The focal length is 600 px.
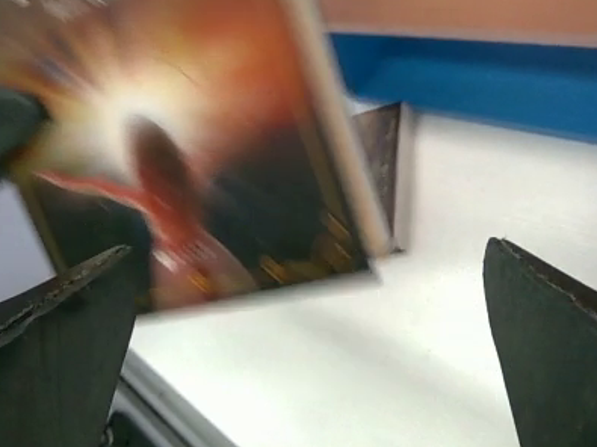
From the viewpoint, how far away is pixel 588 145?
0.44 metres

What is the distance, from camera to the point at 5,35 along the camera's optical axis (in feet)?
0.73

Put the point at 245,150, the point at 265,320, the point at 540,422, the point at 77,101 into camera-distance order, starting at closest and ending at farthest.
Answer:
the point at 540,422
the point at 245,150
the point at 77,101
the point at 265,320

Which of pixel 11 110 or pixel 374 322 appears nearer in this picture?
pixel 11 110

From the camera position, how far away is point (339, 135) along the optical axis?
0.19 meters

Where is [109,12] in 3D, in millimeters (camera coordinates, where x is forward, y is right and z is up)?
(201, -64, 72)

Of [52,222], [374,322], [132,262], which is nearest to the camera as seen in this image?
[132,262]

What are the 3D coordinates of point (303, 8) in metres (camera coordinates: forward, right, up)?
(0.176, 0.001, 0.065)

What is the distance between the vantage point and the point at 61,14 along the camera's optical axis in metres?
0.21

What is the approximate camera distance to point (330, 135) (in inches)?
7.34

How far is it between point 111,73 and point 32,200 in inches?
2.84

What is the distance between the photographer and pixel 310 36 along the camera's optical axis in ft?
0.58

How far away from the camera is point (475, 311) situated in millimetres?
446

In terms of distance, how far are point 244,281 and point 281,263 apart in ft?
0.06

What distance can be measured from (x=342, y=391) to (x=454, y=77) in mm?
294

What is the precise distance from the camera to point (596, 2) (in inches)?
12.41

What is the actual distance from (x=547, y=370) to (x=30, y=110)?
0.20 meters

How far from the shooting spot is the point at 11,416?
95 mm

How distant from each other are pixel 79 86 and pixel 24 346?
0.469 ft

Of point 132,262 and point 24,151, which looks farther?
point 24,151

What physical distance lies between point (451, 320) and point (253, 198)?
296 millimetres

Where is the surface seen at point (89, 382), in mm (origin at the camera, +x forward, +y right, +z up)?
(122, -41, -31)

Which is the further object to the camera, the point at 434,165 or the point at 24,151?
the point at 434,165
